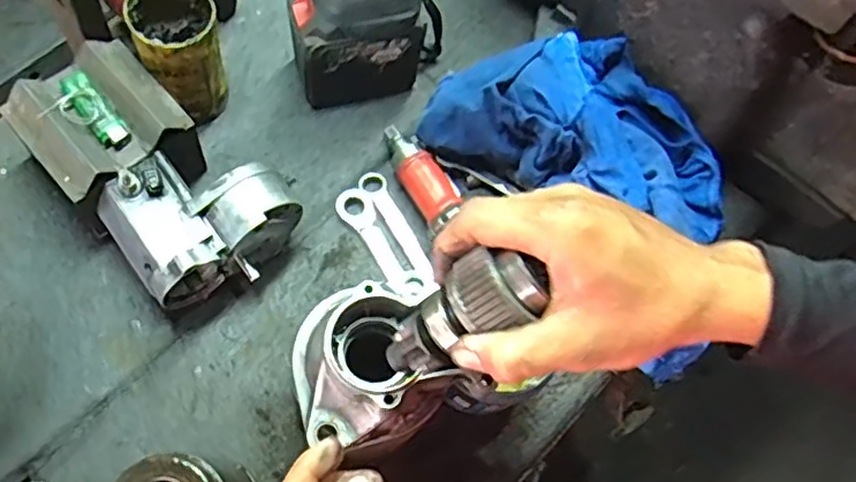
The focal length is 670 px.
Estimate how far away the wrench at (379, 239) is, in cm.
62.1
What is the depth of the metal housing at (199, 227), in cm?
57.5
